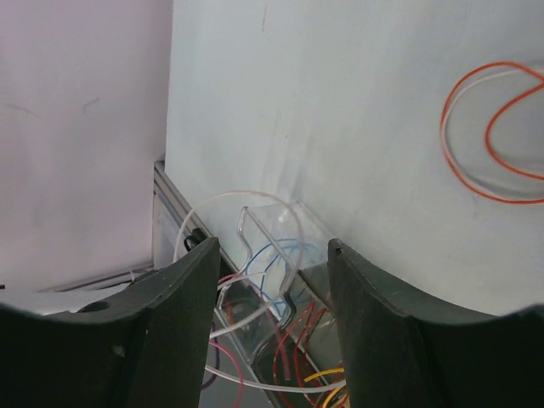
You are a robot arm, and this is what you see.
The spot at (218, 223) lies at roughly 50.3 centimeters from the camera.
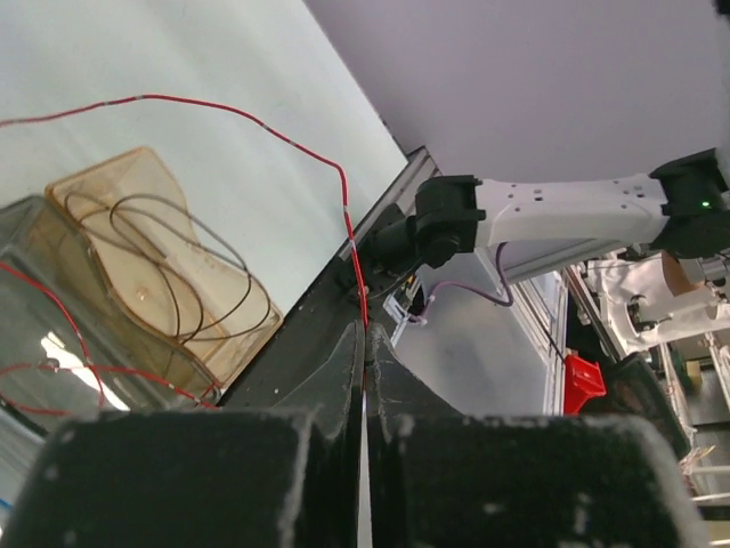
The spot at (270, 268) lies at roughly 44.4 centimeters from the camera.
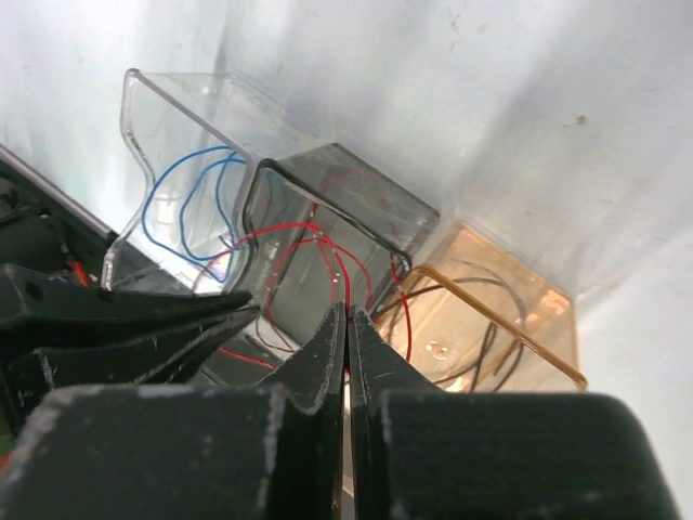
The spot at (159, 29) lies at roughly 25.5 centimeters from the camera.
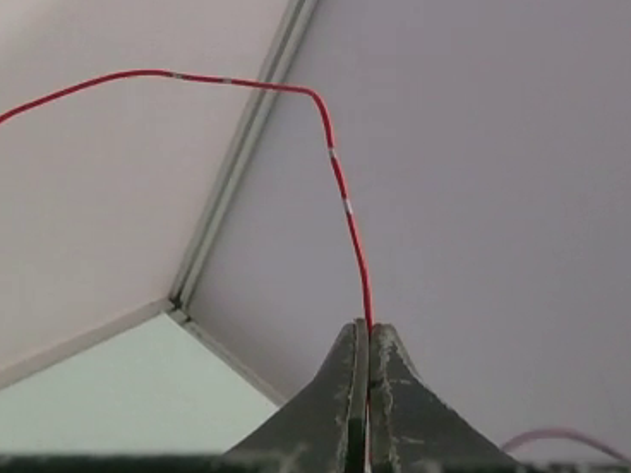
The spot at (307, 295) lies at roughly 102.1 centimeters from the camera.
